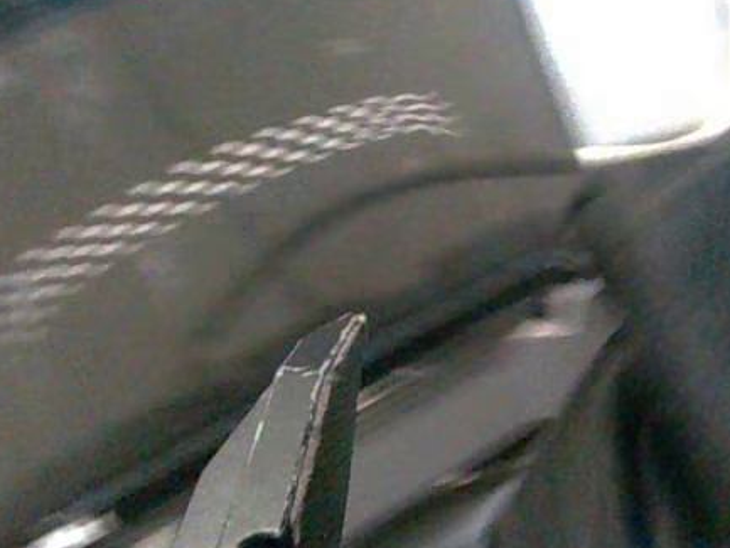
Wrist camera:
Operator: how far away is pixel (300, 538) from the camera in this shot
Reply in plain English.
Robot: The camera sees pixel (300, 538) at a depth of 2.9 in.
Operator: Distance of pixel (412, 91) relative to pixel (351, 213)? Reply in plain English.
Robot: A string stretched from pixel (351, 213) to pixel (412, 91) would measure 3.2 in.
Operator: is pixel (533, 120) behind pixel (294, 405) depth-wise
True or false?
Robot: True.
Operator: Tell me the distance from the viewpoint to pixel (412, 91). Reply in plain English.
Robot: From the viewpoint of this photo, pixel (412, 91) is 16.0 in away.
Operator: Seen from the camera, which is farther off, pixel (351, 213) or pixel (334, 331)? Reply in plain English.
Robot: Of pixel (351, 213) and pixel (334, 331), the one sitting further away is pixel (351, 213).
